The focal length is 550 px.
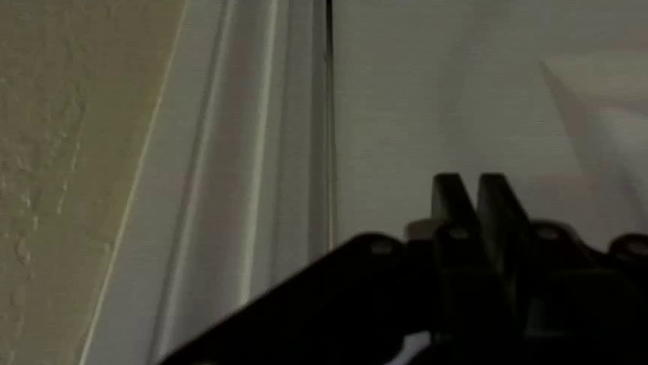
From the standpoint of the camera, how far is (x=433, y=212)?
15.5 cm

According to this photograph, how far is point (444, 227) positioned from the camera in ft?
0.42

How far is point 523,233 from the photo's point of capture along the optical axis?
0.418 feet

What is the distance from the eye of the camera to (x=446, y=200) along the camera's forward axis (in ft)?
0.48

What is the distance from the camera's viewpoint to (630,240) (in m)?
0.12
